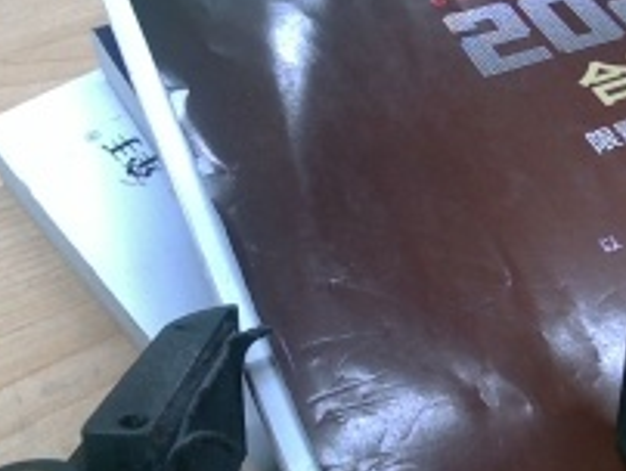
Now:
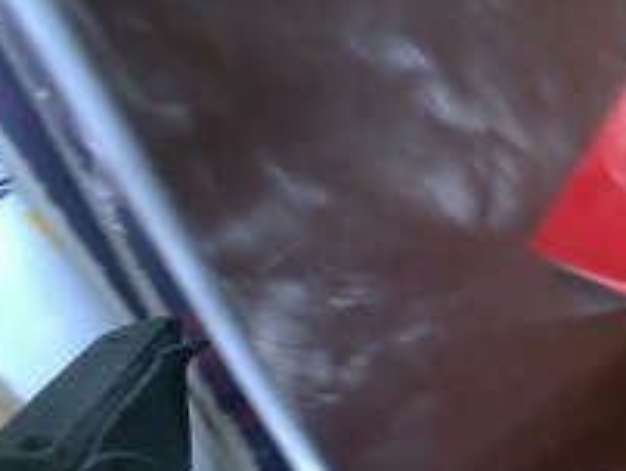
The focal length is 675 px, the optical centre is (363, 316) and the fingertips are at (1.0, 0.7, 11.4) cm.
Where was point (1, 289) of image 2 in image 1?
[148, 259]
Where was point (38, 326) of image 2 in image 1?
[179, 294]
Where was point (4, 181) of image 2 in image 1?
[151, 159]
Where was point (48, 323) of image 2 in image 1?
[187, 291]
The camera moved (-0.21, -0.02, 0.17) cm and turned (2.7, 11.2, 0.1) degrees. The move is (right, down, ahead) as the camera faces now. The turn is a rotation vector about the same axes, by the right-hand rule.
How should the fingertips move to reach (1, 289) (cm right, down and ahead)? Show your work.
Same point in image 1: (148, 259)
Lens distortion: small
Without the rotation = (148, 259) rotated by (-2.7, -11.2, -0.1) degrees = (-8, 288)
Shift in x = -8 - 1 = -9 px, too small to triangulate
Depth ~ 12.8 cm
Right of the camera = (x - centre x) * depth / focal length = (1 - 363) * 12.8 / 675 = -6.9 cm
Down from the camera = (y - centre y) * depth / focal length = (289 - 316) * 12.8 / 675 = -0.5 cm
Offset = (right, down, depth) - fingertips = (-6.9, -0.5, 12.8) - (1.0, 0.7, 11.4) = (-7.9, -1.2, 1.4) cm
Between the fingers? no
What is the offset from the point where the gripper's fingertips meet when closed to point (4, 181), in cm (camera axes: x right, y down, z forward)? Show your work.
Same point in image 1: (151, 159)
Lens distortion: small
Without the rotation = (151, 159) rotated by (-2.7, -11.2, -0.1) degrees = (-3, 181)
Shift in x = -3 - 4 = -7 px, too small to triangulate
Depth ~ 14.2 cm
Right of the camera = (x - centre x) * depth / focal length = (4 - 363) * 14.2 / 675 = -7.6 cm
Down from the camera = (y - centre y) * depth / focal length = (181 - 316) * 14.2 / 675 = -2.8 cm
Offset = (right, down, depth) - fingertips = (-7.6, -2.8, 14.2) - (1.0, 0.7, 11.4) = (-8.6, -3.5, 2.8) cm
Between the fingers? no
